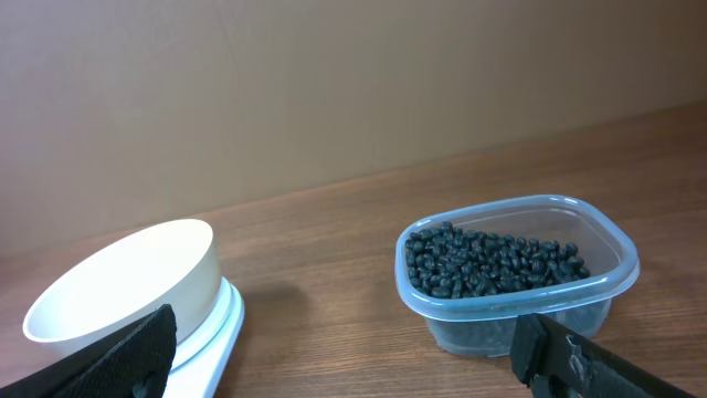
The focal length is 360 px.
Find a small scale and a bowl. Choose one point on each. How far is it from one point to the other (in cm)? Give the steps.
Small scale: pixel (202, 354), depth ≈ 32.2 cm
Bowl: pixel (470, 322), depth ≈ 23.8 cm
Difference in the image plane ≈ 22.1 cm
Depth difference = 32.2 − 23.8 = 8.4 cm
Total distance = √(difference in the image plane² + depth difference²) = √(22.1² + 8.4²) = 23.6 cm
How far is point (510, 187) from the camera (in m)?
0.473
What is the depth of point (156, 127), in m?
0.624
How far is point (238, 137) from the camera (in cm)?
62.2
